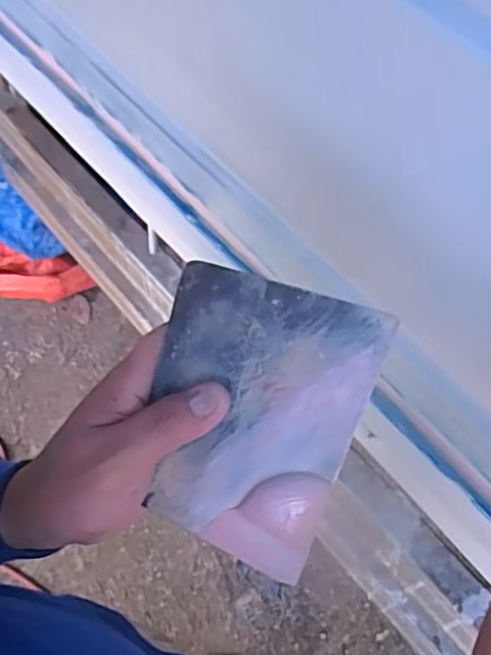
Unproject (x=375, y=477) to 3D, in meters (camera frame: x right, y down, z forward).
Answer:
(0.154, 0.183, 0.728)

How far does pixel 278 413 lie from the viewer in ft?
0.956

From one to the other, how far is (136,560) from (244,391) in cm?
126.2

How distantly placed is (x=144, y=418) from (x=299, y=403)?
7.1 centimetres

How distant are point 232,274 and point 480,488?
26.7 cm

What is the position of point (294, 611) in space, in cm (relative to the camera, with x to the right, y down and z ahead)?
(10.9, 64.4, 134.5)

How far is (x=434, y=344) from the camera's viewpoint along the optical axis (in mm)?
402

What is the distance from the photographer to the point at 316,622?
1335 millimetres

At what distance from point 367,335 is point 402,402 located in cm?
21.5

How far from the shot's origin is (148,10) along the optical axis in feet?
1.633

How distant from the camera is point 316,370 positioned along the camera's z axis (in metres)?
0.282

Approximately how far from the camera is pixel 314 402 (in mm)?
285

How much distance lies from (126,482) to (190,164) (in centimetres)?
34.2

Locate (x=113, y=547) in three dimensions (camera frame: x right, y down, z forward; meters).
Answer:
(-0.308, 0.523, 1.428)

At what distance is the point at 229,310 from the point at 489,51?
15.1cm

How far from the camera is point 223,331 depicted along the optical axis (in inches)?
11.44

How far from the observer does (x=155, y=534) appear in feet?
4.739

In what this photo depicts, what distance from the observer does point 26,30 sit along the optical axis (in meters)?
0.737
